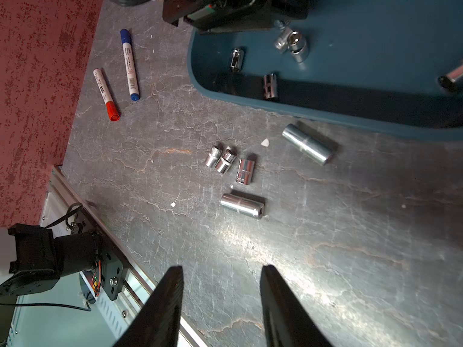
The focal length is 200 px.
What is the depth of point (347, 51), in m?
0.187
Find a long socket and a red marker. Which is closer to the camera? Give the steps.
Long socket: pixel (308, 144), depth ≈ 18.8 cm
Red marker: pixel (106, 93), depth ≈ 41.2 cm
Depths: 18.8 < 41.2
Answer: long socket
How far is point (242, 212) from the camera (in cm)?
22.1
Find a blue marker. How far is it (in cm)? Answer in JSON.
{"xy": [129, 65], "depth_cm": 37.4}
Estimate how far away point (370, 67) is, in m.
0.176
